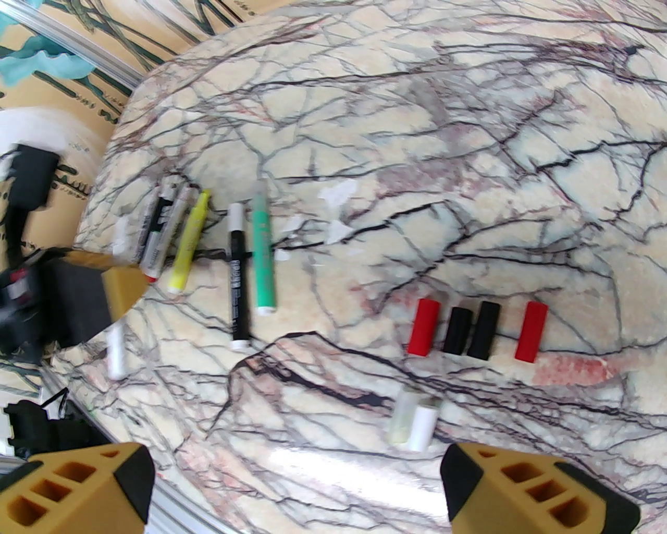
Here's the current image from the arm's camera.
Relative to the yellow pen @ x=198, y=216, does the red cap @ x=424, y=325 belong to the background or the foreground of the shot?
the foreground

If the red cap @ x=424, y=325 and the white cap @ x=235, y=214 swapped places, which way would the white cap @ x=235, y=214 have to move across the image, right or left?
right

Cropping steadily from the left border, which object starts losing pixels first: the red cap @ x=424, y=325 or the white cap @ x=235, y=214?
the white cap

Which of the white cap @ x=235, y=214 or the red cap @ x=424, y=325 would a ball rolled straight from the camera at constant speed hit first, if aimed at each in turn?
the red cap

